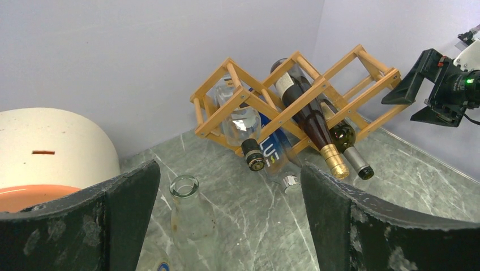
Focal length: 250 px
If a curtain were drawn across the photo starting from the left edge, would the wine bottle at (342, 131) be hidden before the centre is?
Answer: no
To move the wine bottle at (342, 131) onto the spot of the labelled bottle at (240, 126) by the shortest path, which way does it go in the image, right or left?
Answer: left
